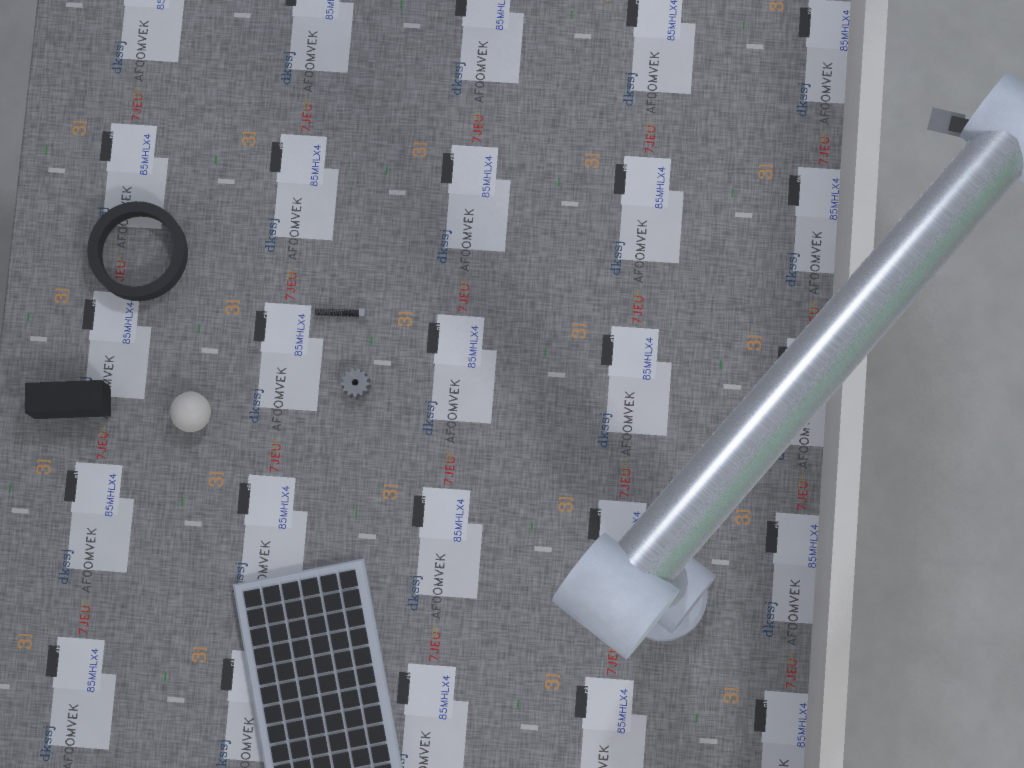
How far off is the bolt located at 343,312 from whoever took this picture?
1: 2.7 meters 2: 1.3 meters 3: 0.3 meters 4: 0.6 meters
-> 1: 2.7 meters
From the block located at 68,399, how far is the bolt located at 343,312?
1: 1.8 meters 2: 0.3 meters 3: 0.5 meters 4: 1.0 meters
-> 2: 0.3 meters
Distance of the block located at 68,399 from the lens?
1: 2.7 meters 2: 12.0 meters 3: 25.6 meters 4: 5.7 meters
-> 1: 2.7 meters
